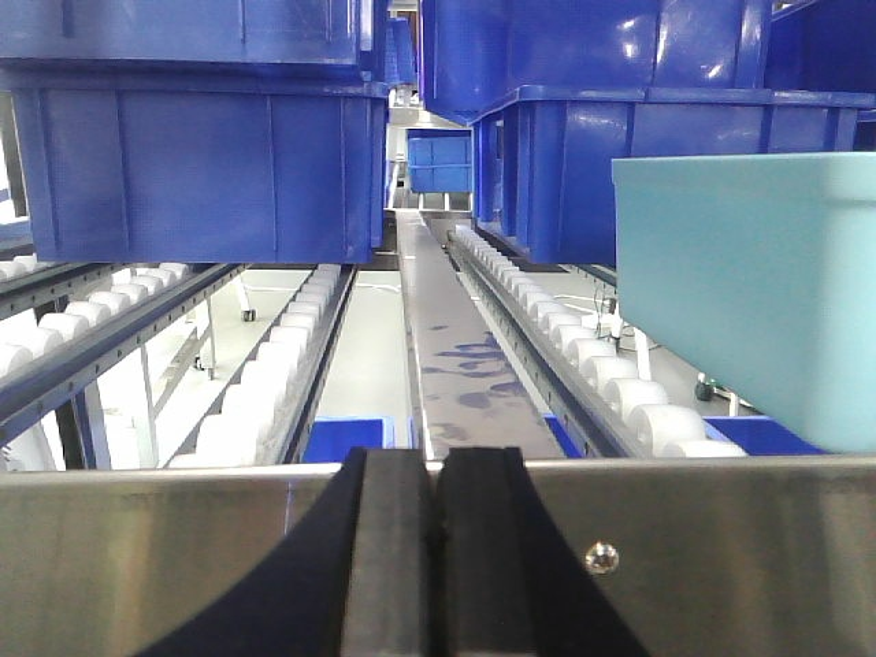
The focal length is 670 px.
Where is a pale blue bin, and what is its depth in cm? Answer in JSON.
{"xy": [754, 301], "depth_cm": 29.3}
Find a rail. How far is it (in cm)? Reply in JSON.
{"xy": [166, 548], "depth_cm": 17.7}
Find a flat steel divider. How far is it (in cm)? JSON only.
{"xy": [451, 341], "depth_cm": 36.3}
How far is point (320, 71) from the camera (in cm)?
58.3
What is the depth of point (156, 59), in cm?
55.2
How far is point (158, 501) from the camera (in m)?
0.18
